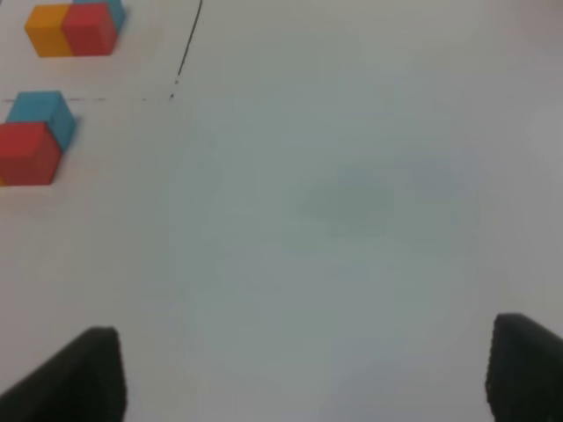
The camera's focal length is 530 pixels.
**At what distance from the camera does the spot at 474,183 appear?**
about 16.9 inches

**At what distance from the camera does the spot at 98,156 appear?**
about 18.9 inches

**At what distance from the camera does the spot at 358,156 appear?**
about 18.0 inches

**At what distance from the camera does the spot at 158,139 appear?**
about 19.2 inches

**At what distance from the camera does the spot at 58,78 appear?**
about 21.8 inches

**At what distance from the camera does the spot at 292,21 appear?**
about 23.1 inches

